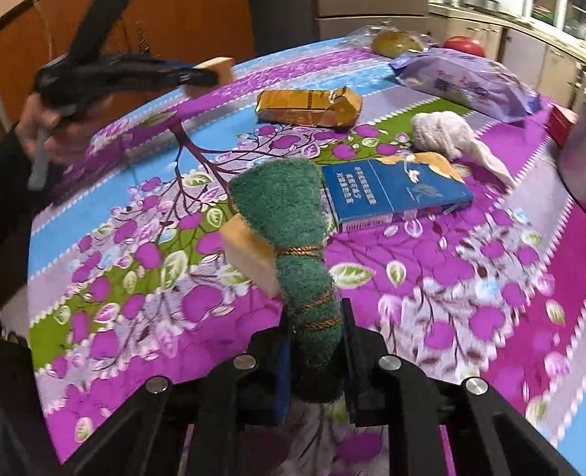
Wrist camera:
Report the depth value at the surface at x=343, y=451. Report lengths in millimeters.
~103 mm.
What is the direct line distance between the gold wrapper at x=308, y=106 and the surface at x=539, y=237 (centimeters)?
~22.8 cm.
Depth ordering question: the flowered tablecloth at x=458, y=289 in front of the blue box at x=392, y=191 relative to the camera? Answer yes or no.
Yes.
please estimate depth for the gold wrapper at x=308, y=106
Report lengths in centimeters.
~24.7 cm.
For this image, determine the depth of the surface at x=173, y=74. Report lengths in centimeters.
~20.5 cm.
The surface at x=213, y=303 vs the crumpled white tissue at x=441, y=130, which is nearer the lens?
The surface at x=213, y=303.
